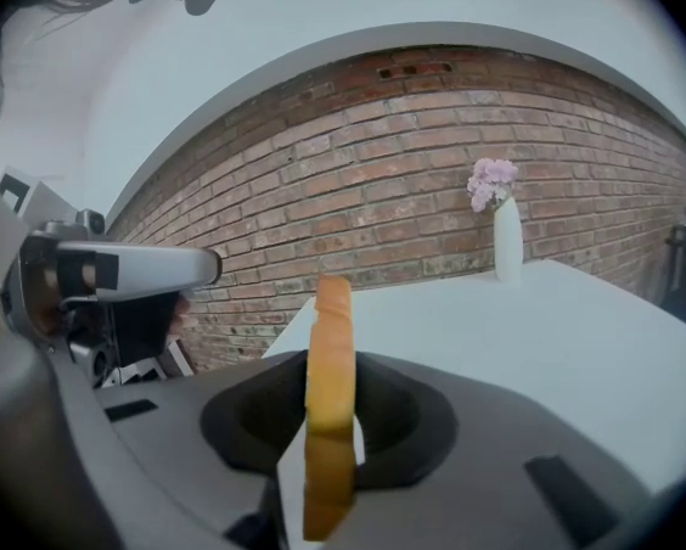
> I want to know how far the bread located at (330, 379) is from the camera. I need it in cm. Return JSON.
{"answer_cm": 9}
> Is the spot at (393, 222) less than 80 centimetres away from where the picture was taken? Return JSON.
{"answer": true}
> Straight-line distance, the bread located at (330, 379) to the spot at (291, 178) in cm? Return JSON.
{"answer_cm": 54}
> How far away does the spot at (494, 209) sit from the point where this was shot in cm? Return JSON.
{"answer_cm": 34}
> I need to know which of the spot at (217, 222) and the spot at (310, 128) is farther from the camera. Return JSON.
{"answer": "spot at (217, 222)"}
